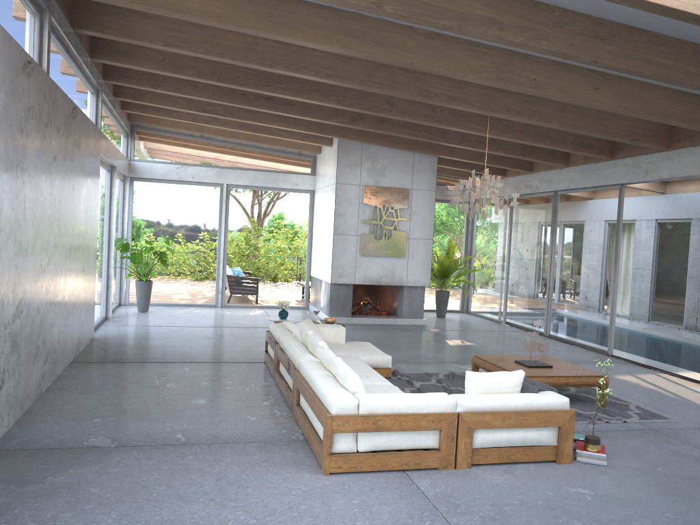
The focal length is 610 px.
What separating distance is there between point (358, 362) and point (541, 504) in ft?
9.51

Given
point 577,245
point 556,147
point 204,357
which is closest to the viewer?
point 204,357

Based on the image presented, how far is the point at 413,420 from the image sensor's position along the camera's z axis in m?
4.35

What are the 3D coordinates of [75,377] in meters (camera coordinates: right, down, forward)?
(-2.95, 1.24, 6.52)

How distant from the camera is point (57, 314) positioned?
6368mm

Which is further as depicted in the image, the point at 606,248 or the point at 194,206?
the point at 194,206

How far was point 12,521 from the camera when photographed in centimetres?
333

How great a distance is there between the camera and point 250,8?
19.1 feet

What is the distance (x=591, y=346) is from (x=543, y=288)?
1789mm

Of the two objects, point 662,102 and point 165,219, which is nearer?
point 662,102

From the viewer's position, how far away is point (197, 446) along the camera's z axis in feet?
15.2

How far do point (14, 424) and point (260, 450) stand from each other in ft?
6.78

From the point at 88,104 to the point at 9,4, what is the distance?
3.63m

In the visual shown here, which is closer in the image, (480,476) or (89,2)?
(480,476)

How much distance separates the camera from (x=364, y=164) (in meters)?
11.7

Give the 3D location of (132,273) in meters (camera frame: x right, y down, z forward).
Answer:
(-4.58, 0.24, 12.76)

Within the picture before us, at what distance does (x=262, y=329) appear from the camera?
10501mm

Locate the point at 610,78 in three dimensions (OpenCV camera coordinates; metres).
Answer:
(2.95, -2.07, 6.85)

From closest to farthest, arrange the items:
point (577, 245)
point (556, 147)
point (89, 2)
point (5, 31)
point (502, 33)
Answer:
point (5, 31) < point (502, 33) < point (89, 2) < point (556, 147) < point (577, 245)

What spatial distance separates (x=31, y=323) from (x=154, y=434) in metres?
1.57

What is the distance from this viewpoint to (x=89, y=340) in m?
8.48

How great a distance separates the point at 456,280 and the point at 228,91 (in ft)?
22.2

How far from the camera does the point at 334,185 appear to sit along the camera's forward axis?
38.2 ft
